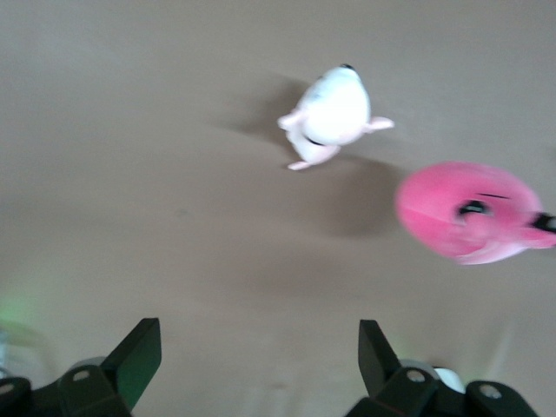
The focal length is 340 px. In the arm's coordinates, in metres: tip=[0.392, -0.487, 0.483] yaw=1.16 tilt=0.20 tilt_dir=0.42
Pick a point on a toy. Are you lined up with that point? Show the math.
Toy: at (331, 117)
Spot straight below the gripper: (235, 188)
Error right in the picture ≈ 0.133 m
Error up in the picture ≈ 0.119 m
Picture right, in the arm's axes = (cos(yaw), sin(yaw)) = (cos(1.16), sin(1.16)) = (0.399, 0.917)
Picture up, in the arm's axes = (-sin(yaw), cos(yaw)) = (-0.917, 0.399)
Move = error right × picture right + error up × picture up = 0.133 × (0.399, 0.917) + 0.119 × (-0.917, 0.399) = (-0.056, 0.169) m
New position = tip + move = (0.392, -0.487) + (-0.056, 0.169) = (0.336, -0.318) m
Length of the move = √((-0.056)² + 0.169²) = 0.178 m
Lined up (within 0.02 m)? 0.178 ≥ 0.02, so no
